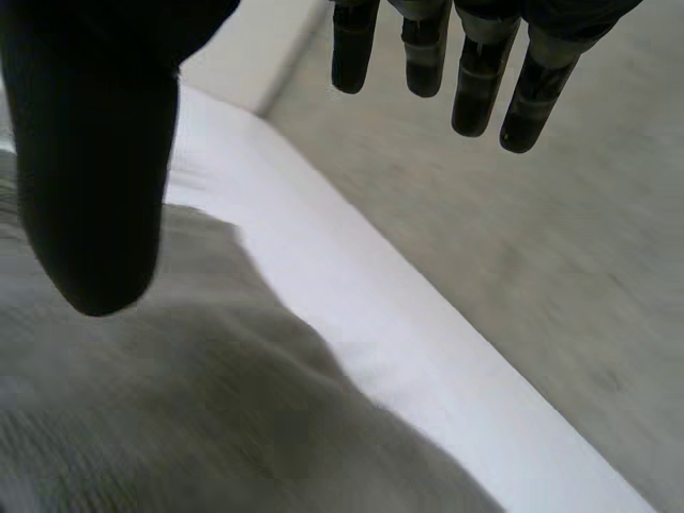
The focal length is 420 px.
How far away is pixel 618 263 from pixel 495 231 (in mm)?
154

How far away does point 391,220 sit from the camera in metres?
0.702

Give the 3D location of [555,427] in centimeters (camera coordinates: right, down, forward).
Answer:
(24.8, 20.0, 49.1)

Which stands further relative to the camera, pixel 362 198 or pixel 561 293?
pixel 362 198

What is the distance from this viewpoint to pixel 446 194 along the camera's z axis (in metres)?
0.646

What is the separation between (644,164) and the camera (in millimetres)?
498

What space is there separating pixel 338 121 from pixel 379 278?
1.214ft

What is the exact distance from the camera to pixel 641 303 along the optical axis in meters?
0.491

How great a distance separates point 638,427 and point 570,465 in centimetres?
11.4

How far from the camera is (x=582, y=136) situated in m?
0.539

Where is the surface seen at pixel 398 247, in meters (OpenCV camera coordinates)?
(0.092, -0.014, 0.687)

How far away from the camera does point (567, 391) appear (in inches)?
20.86

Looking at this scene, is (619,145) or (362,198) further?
(362,198)

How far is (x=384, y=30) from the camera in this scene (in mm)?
733

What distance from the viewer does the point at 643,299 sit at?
490mm

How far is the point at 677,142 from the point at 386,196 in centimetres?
38.5

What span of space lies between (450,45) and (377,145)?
7.50 inches

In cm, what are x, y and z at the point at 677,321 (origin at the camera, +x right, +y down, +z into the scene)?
(37.5, 7.3, 47.1)

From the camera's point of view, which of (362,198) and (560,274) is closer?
(560,274)

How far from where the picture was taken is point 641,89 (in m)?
0.504

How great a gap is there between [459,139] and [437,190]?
0.082m
